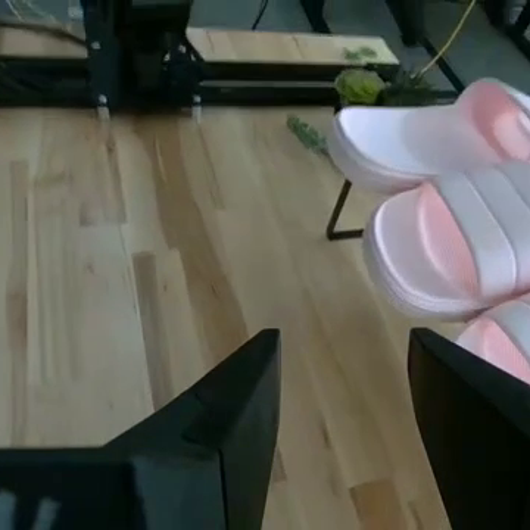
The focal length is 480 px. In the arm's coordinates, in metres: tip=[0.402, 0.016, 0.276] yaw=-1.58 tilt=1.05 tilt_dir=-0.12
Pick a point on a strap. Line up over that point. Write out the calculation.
Strap: pixel (501, 230)
Spot straight below the gripper: below the picture
Error right in the picture ≈ 0.123 m
Error up in the picture ≈ 0.139 m
Picture right, in the arm's axes = (cos(yaw), sin(yaw)) = (cos(-1.58), sin(-1.58)) = (-0.009, -1.000)
Picture up, in the arm's axes = (-sin(yaw), cos(yaw)) = (1.000, -0.009)
Move = error right × picture right + error up × picture up = 0.123 × (-0.009, -1.000) + 0.139 × (1.000, -0.009) = (0.138, -0.124) m
Target = tip + move = (0.402, 0.016) + (0.138, -0.124) = (0.540, -0.108) m
Distance to move = √(0.138² + (-0.124)²) = 0.186 m
Already lined up (within 0.02 m)? 0.186 ≥ 0.02, so no
